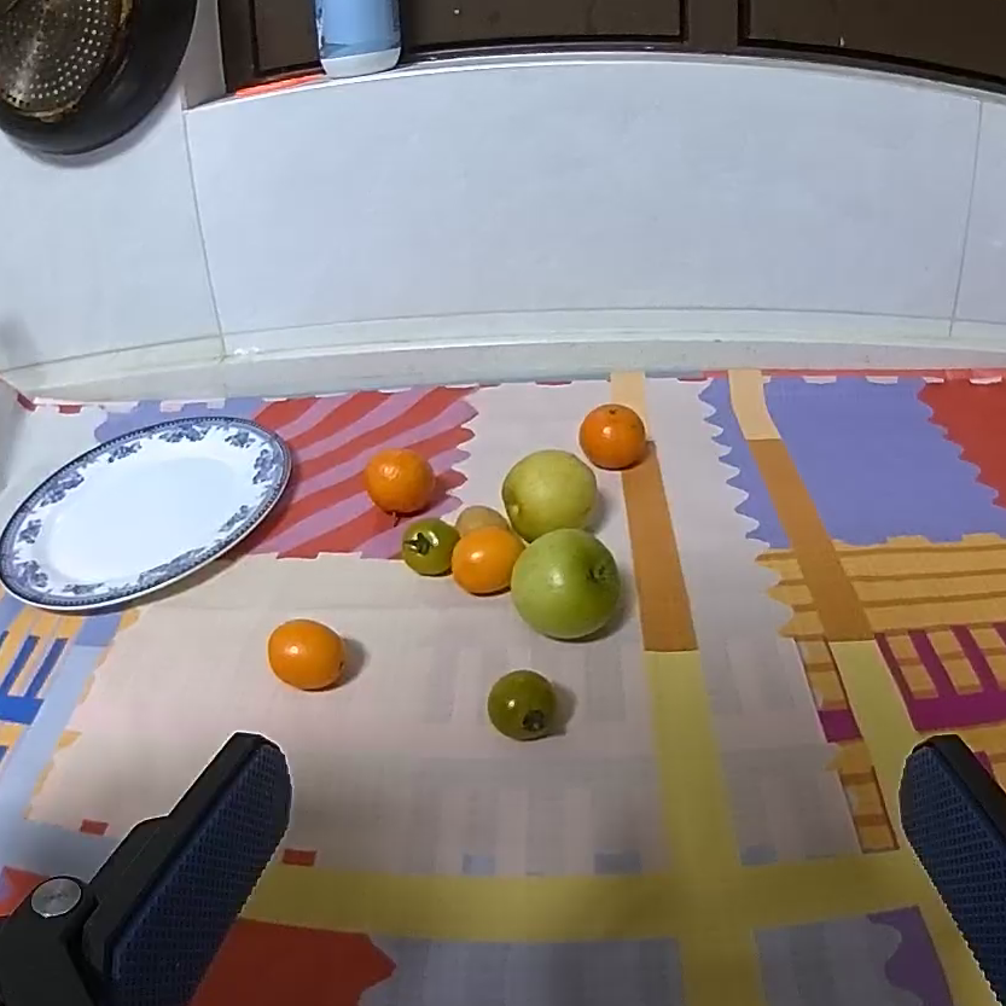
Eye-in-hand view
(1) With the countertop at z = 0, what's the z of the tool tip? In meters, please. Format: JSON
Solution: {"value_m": 0.137}
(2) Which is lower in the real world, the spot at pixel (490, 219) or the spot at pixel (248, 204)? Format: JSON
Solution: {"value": "spot at pixel (490, 219)"}
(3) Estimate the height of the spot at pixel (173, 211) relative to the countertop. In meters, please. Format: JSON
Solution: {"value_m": 0.167}
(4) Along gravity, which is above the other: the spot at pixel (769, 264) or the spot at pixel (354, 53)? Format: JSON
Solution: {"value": "spot at pixel (354, 53)"}
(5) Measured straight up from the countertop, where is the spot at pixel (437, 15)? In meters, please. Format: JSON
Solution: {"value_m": 0.286}
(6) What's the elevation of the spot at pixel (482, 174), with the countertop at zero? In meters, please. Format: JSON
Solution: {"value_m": 0.164}
